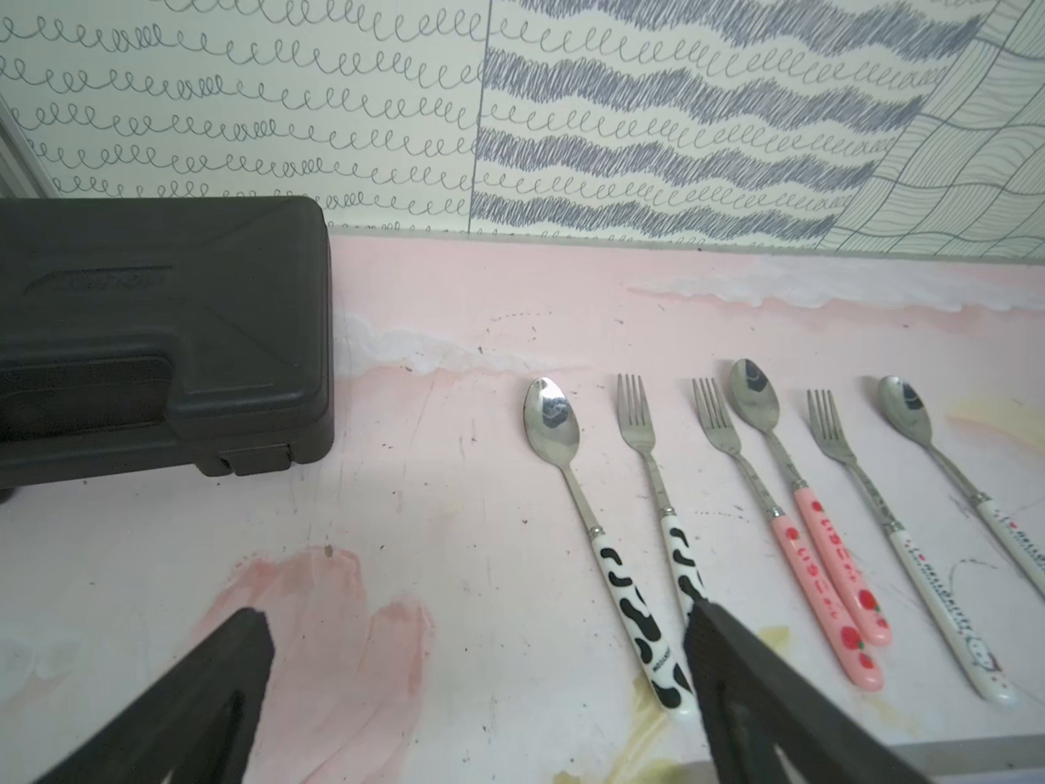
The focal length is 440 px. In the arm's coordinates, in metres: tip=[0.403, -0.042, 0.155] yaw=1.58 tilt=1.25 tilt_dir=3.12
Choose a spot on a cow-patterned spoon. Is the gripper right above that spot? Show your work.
Cow-patterned spoon: at (553, 431)
Where the gripper would land: (453, 739)
Error right in the image ~ 0.059 m
Error up in the image ~ 0.148 m
Image right, in the arm's axes = (cos(yaw), sin(yaw)) = (cos(1.58), sin(1.58)) = (-0.009, 1.000)
Image up, in the arm's axes = (-sin(yaw), cos(yaw)) = (-1.000, -0.009)
Move = error right * image right + error up * image up = 0.059 * (-0.009, 1.000) + 0.148 * (-1.000, -0.009) = (-0.149, 0.058) m
Goal = tip + move = (0.403, -0.042) + (-0.149, 0.058) = (0.254, 0.016) m
Distance to move = sqrt((-0.149)**2 + 0.058**2) = 0.160 m
Lined up (within 0.02 m)? 0.160 >= 0.02, so no
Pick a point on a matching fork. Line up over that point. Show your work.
Matching fork: at (631, 398)
Where the gripper would land: (453, 739)
Error right in the image ~ 0.126 m
Error up in the image ~ 0.189 m
Image right, in the arm's axes = (cos(yaw), sin(yaw)) = (cos(1.58), sin(1.58)) = (-0.009, 1.000)
Image up, in the arm's axes = (-sin(yaw), cos(yaw)) = (-1.000, -0.009)
Move = error right * image right + error up * image up = 0.126 * (-0.009, 1.000) + 0.189 * (-1.000, -0.009) = (-0.190, 0.124) m
Goal = tip + move = (0.403, -0.042) + (-0.190, 0.124) = (0.213, 0.082) m
Distance to move = sqrt((-0.190)**2 + 0.124**2) = 0.227 m
Lined up to begin with (within 0.02 m)? 0.227 >= 0.02, so no
